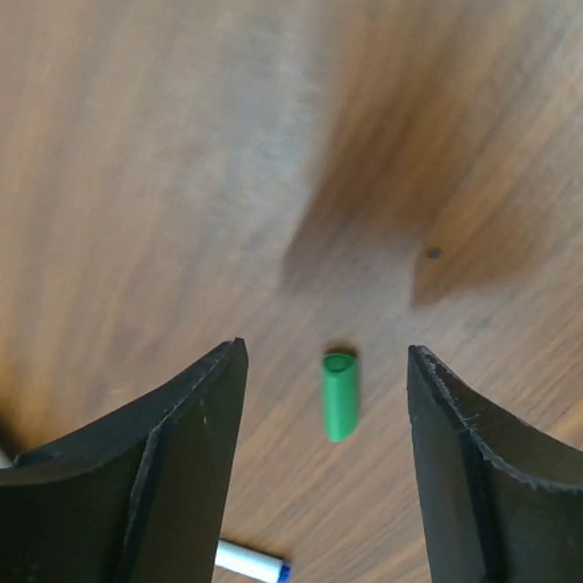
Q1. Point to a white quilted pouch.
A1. I don't see any white quilted pouch in this image.

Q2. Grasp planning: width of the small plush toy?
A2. I'd need a view that shows the small plush toy, and this one doesn't.

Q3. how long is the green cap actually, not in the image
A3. approx. 34 millimeters

